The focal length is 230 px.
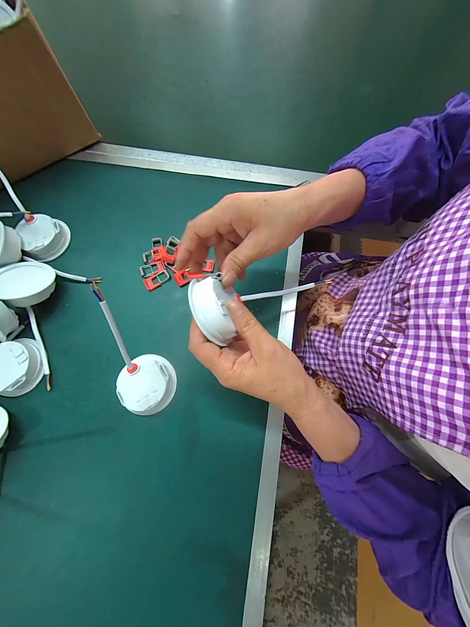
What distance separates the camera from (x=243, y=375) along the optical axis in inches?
7.97

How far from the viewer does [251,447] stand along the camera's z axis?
11.14 inches

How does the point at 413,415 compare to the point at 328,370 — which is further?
the point at 328,370

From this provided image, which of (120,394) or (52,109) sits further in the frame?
(52,109)

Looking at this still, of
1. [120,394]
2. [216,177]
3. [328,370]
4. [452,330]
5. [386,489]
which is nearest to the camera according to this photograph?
[452,330]

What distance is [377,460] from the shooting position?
20.6 cm

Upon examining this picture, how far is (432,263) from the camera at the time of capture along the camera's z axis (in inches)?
7.69

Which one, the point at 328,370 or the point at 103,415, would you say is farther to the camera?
the point at 328,370

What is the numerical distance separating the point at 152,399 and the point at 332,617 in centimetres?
123.6

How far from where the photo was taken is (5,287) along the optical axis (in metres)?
0.288

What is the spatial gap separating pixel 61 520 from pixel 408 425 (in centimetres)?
37.7

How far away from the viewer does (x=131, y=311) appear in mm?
327

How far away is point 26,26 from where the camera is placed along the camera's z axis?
0.268 m

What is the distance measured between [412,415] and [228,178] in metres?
0.392

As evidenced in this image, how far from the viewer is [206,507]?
10.54 inches

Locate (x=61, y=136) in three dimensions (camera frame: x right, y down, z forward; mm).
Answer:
(-275, -279, 368)

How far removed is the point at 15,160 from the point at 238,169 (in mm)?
343

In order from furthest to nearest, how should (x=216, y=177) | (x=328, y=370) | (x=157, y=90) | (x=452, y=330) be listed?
(x=157, y=90) → (x=216, y=177) → (x=328, y=370) → (x=452, y=330)

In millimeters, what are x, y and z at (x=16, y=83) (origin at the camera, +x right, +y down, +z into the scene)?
(-277, -291, 294)

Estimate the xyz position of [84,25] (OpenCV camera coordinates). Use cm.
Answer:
(-30.8, -59.0, 47.7)

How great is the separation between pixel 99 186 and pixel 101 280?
0.176 m

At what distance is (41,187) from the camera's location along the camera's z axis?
0.380m

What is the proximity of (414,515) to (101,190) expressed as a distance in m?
0.564
